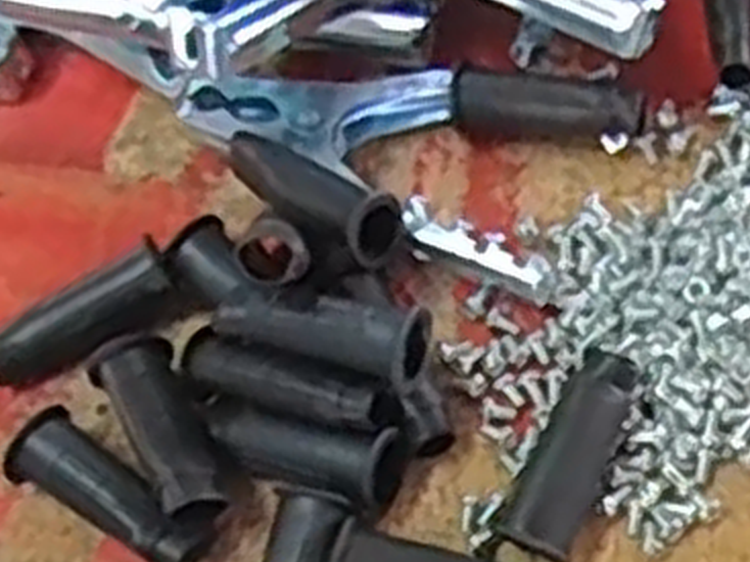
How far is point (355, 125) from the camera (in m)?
0.40
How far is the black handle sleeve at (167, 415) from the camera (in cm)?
38.1
